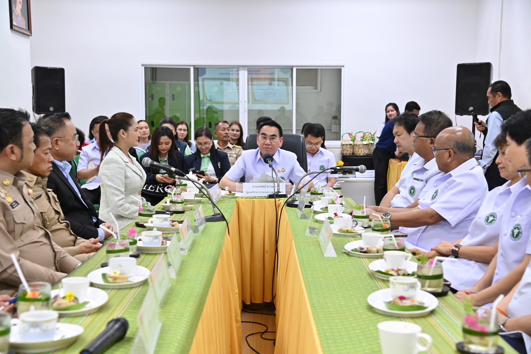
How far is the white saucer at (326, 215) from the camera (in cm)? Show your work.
Edges: (314, 218), (351, 218)
Actual span across the line of sight ≈ 19.8 cm
Apparent span = 351 - 314 = 37 px
Focal length ≈ 490 px
Depth = focal length * actual span / apparent span = 490 * 19.8 / 37 = 262.2 cm
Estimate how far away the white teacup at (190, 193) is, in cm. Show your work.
Edges: (181, 193), (198, 192)
Actual span across the line of sight ≈ 11.5 cm
Apparent span = sqrt((198 - 181)^2 + (193 - 192)^2) = 17 px
Depth = focal length * actual span / apparent span = 490 * 11.5 / 17 = 331.5 cm
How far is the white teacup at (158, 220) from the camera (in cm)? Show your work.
Edges: (149, 220), (169, 221)
Actual span across the line of sight ≈ 9.6 cm
Apparent span = sqrt((169 - 149)^2 + (221 - 220)^2) = 20 px
Depth = focal length * actual span / apparent span = 490 * 9.6 / 20 = 235.2 cm
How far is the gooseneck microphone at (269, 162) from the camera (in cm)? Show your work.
Edges: (270, 154), (277, 198)
Actual span across the line of sight ≈ 31.0 cm
Apparent span = sqrt((277 - 270)^2 + (198 - 154)^2) = 45 px
Depth = focal length * actual span / apparent span = 490 * 31.0 / 45 = 337.6 cm
